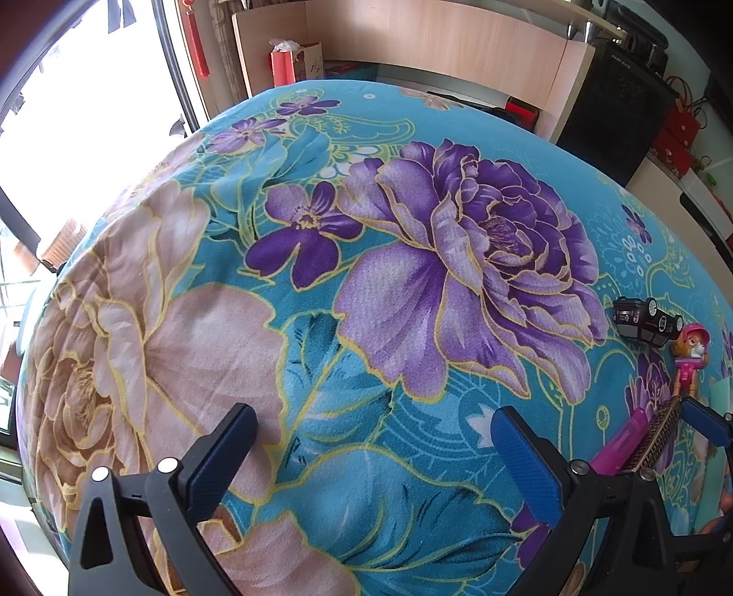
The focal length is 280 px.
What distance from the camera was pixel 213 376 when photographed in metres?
0.12

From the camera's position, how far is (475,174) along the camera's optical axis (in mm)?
184

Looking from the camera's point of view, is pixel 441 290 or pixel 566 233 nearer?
pixel 441 290

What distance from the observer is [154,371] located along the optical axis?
115mm

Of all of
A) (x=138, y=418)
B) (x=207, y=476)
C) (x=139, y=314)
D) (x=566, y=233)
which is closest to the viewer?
(x=207, y=476)

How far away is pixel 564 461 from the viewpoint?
6.6 centimetres

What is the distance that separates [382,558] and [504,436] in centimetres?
7.3

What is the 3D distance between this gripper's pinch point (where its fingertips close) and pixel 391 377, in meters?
0.02

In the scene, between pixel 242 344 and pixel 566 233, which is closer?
pixel 242 344

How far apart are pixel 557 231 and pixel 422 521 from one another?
20.2cm

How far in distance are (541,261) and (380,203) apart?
0.11 metres

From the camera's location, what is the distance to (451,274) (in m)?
0.14

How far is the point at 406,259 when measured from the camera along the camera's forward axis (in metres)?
0.15

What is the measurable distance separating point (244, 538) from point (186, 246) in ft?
0.54

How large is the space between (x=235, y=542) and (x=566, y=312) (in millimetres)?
214

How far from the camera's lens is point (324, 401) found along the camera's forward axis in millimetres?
116

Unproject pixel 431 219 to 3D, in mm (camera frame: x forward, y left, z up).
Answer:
(160, -36, 63)

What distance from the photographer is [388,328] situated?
0.434 ft

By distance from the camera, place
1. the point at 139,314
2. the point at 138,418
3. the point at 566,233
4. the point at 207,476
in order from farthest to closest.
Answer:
1. the point at 566,233
2. the point at 139,314
3. the point at 138,418
4. the point at 207,476

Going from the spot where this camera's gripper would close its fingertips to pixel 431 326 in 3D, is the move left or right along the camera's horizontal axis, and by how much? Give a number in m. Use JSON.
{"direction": "right", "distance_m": 0.029}

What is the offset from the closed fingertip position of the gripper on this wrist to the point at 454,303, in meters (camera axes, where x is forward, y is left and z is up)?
(0.008, -0.042, 0.045)

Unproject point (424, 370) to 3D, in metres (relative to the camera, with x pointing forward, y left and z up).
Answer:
(0.124, -0.024, -0.021)

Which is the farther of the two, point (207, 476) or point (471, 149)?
point (471, 149)

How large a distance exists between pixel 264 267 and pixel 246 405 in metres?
0.08

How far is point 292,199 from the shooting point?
0.16m

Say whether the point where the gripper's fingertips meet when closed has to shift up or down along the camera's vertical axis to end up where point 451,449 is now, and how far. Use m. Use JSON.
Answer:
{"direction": "down", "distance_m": 0.019}

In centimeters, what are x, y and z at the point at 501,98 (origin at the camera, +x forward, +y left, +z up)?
(90.5, -61.5, 106.4)
